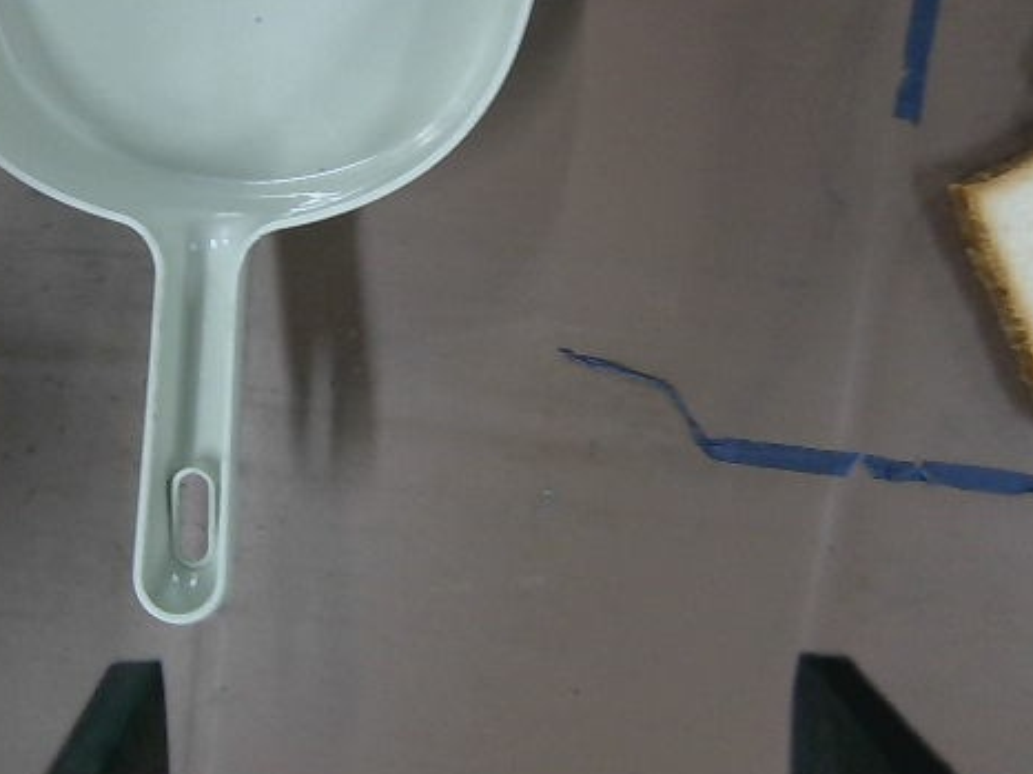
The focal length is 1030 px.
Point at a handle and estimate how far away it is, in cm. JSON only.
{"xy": [189, 422], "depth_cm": 34.1}
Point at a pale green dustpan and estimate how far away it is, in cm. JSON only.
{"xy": [213, 5], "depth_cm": 39.3}
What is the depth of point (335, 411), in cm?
41.6
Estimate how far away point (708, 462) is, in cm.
41.2
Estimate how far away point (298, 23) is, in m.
0.393
